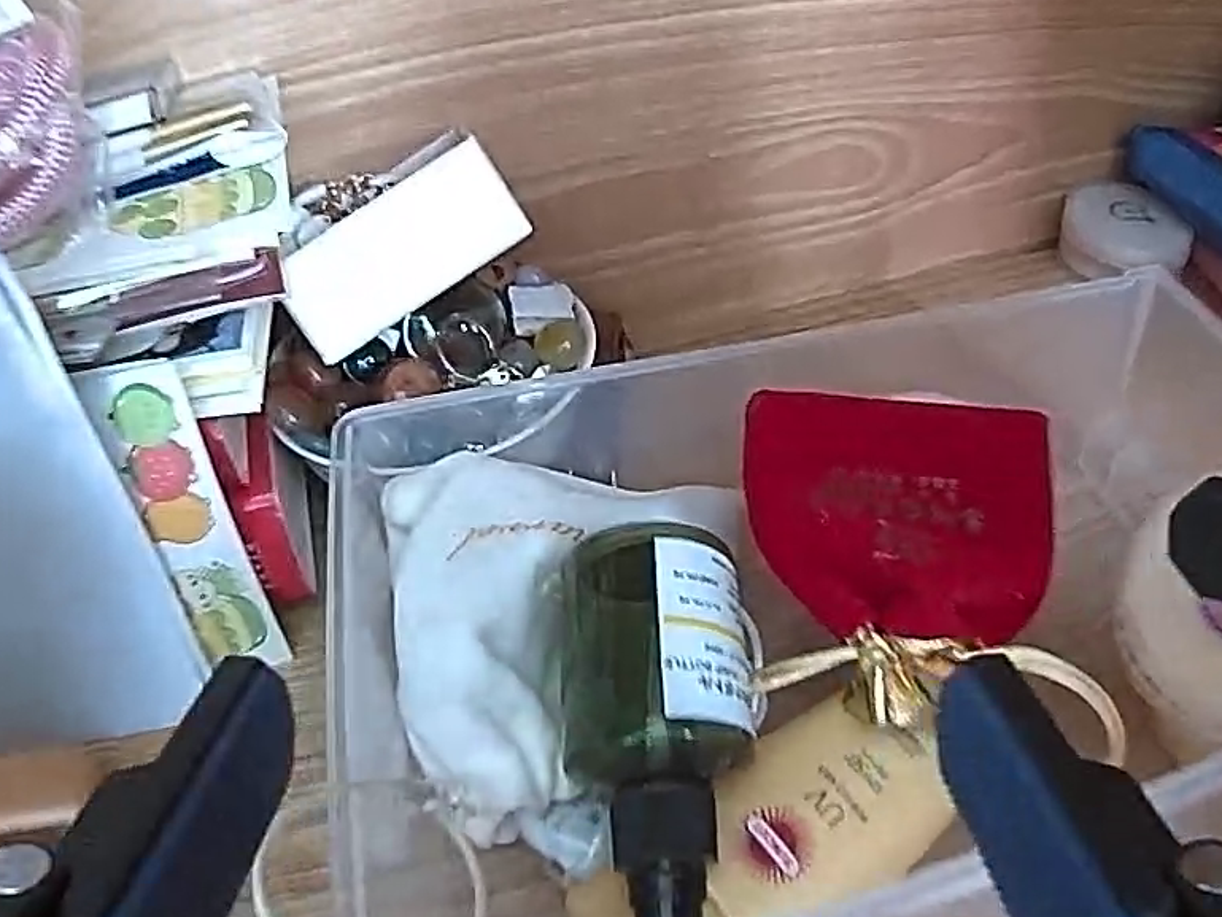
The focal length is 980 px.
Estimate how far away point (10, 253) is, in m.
0.202
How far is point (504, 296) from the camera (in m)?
0.317
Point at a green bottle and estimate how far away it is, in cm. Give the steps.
Position in the image: (658, 677)
Edge pixels: (565, 740), (755, 729)
Apparent span = sqrt((755 - 565)^2 + (740 - 729)^2) = 190 px
Actual span ≈ 3.9 cm
Depth = focal length * actual span / apparent span = 980 * 3.9 / 190 = 20.1 cm
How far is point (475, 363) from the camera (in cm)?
29.0
